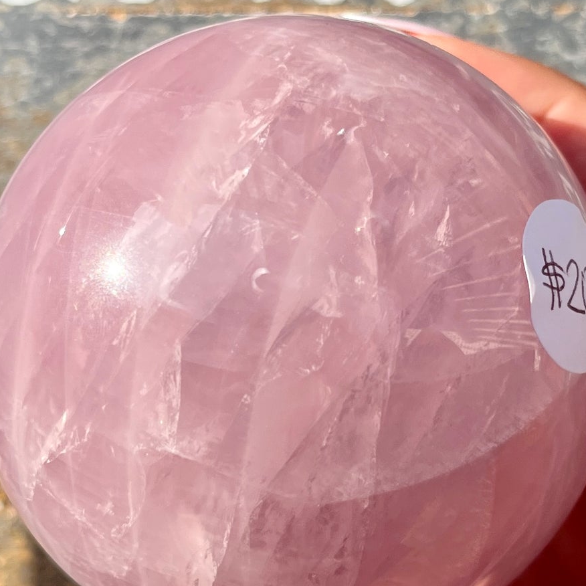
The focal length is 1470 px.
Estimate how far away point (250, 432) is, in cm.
14.9
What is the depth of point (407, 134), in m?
0.157
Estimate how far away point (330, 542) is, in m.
0.153
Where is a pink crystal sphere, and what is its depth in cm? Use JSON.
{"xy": [282, 340], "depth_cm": 14.8}
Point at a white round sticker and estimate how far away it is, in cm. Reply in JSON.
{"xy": [567, 286], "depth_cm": 16.3}
